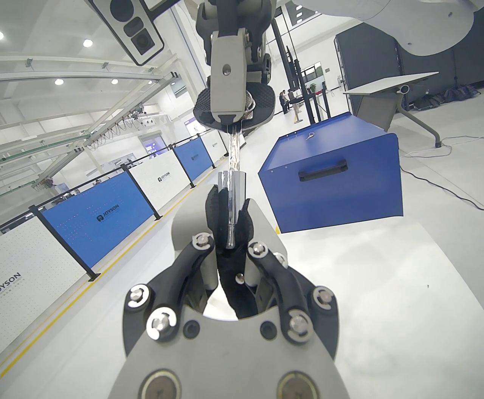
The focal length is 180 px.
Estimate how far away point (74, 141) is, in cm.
528.3
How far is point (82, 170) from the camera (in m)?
5.173
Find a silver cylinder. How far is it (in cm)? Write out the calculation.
Pixel: (232, 180)
Edges: (231, 170), (231, 248)
Size in the image = 248 - 170 = 78 px
Real size ~ 5.1 cm
Depth = focal length * real size / size in the image = 180 * 5.1 / 78 = 11.8 cm
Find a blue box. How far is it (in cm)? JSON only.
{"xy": [342, 175], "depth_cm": 55.3}
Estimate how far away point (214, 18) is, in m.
0.116
